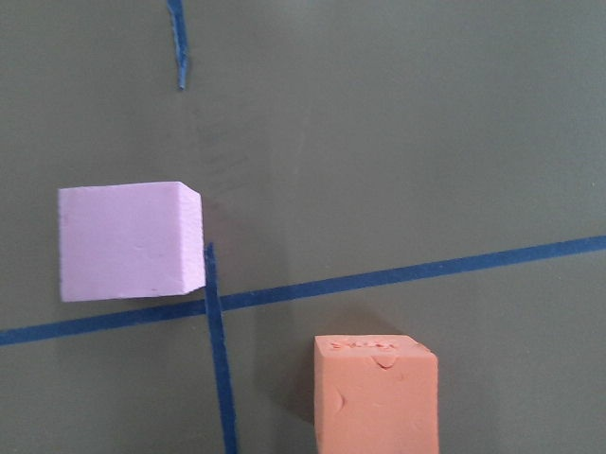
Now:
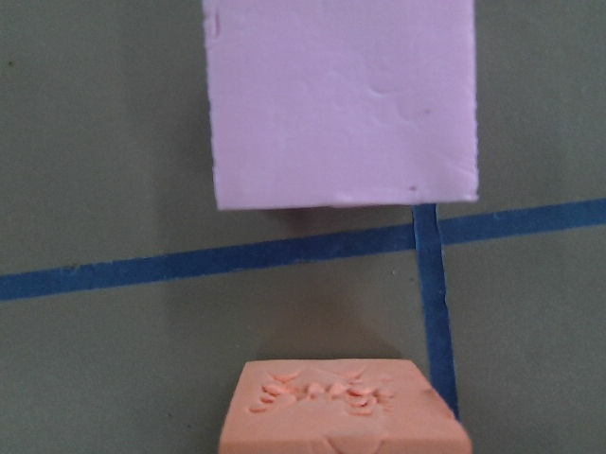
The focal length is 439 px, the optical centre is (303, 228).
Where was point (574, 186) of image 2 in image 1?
[296, 275]
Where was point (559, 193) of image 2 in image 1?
[287, 279]
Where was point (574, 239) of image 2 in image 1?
[297, 305]
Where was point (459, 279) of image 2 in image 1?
[233, 330]
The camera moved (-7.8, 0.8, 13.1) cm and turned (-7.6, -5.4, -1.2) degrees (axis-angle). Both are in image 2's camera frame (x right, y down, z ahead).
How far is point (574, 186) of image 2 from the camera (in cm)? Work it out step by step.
Same point in image 1: (296, 275)
Lens distortion: small
With the camera's turn undone = (296, 275) rotated by (7.6, 5.4, 1.2) degrees = (337, 217)
Disparity in x = 337 - 574 = -237 px
Pixels from centre = 337 - 303 = 34 px
Depth = (focal length * move right - pixels from centre * move ahead) / disparity = (439 * (-7.8) - 34 * 13.1) / (-237) = (-3424.2 - 445.4) / (-237) = -3869.6 / (-237) = 16.3 cm
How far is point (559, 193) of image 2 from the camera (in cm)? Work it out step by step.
Same point in image 1: (287, 279)
Lens distortion: small
With the camera's turn undone = (287, 279) rotated by (7.6, 5.4, 1.2) degrees = (328, 221)
Disparity in x = 328 - 559 = -231 px
Pixels from centre = 328 - 303 = 25 px
Depth = (focal length * move right - pixels from centre * move ahead) / disparity = (439 * (-7.8) - 25 * 13.1) / (-231) = (-3424.2 - 327.5) / (-231) = -3751.7 / (-231) = 16.2 cm
